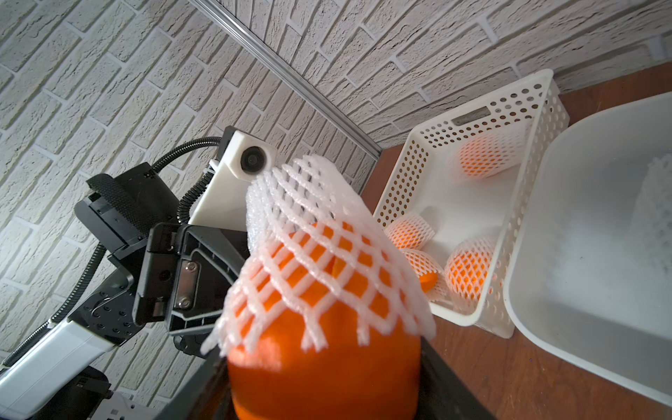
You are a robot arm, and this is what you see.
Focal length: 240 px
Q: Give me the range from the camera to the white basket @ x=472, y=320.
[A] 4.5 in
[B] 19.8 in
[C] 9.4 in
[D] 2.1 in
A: C
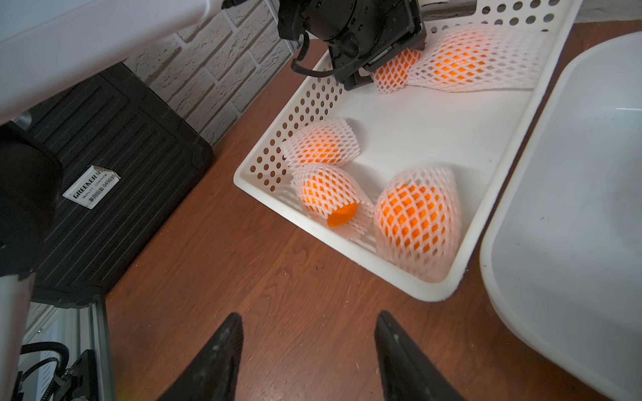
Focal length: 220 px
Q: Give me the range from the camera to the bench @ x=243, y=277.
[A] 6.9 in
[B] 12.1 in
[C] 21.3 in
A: B
